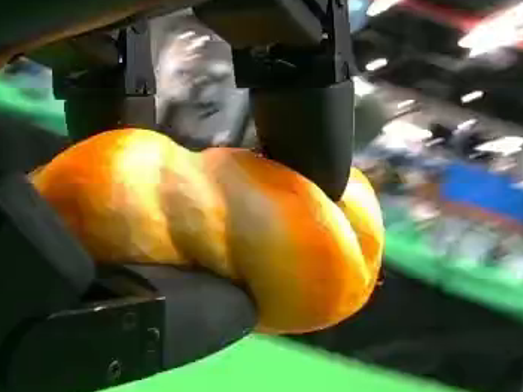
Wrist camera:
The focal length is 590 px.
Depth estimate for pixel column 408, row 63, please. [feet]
17.1
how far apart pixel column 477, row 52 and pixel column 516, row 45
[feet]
1.1
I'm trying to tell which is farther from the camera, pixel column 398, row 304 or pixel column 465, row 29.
pixel column 465, row 29
